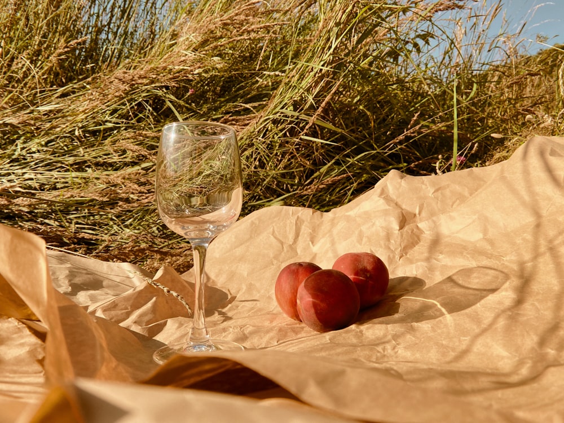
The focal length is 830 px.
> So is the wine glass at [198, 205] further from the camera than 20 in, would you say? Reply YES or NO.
YES
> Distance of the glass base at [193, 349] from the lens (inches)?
Roughly 28.0 in
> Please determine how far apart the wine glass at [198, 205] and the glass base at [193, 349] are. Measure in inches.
Roughly 5.0 in
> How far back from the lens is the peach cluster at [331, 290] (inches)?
Roughly 29.4 in
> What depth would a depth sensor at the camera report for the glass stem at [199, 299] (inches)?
Roughly 28.9 in
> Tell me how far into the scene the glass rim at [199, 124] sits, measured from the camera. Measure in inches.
Roughly 29.5 in
